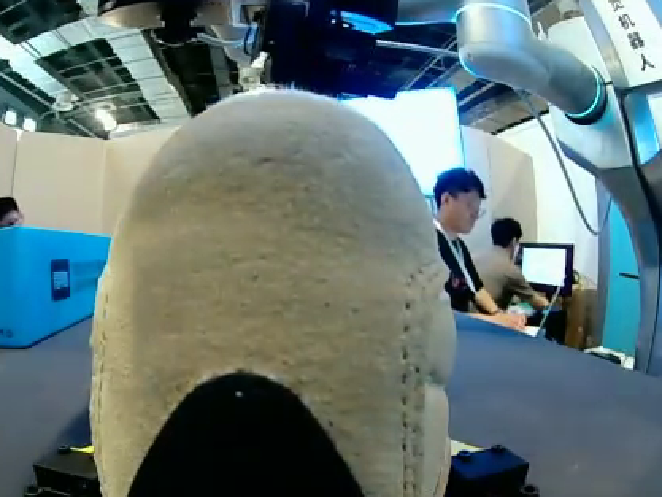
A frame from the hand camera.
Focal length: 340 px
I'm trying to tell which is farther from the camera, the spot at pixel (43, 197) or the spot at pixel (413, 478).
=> the spot at pixel (43, 197)
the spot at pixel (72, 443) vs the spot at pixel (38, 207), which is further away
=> The spot at pixel (38, 207), by depth.
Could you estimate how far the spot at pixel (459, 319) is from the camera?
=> Close to 49.4 centimeters.
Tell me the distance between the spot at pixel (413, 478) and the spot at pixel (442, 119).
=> It's about 193.4 centimeters.
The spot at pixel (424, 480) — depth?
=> It's 6.1 centimeters away.
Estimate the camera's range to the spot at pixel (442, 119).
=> Depth: 172.0 centimeters.
